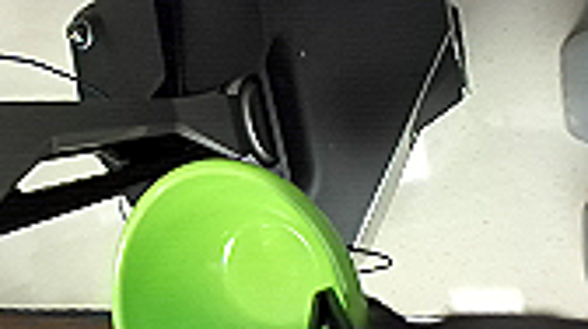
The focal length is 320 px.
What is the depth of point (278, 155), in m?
0.407
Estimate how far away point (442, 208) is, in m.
0.679
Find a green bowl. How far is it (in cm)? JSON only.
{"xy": [232, 253], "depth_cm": 18.0}
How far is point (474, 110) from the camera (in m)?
0.628
